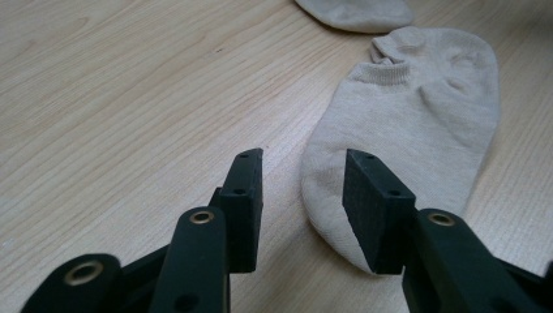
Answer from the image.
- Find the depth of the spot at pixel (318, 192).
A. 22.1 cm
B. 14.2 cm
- B
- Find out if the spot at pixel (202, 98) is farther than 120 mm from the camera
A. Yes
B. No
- A
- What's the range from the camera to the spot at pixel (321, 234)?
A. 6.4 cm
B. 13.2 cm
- B
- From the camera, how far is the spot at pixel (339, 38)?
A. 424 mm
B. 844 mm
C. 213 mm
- C
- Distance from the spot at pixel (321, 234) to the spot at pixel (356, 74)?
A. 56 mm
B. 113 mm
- B
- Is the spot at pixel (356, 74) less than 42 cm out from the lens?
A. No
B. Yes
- B
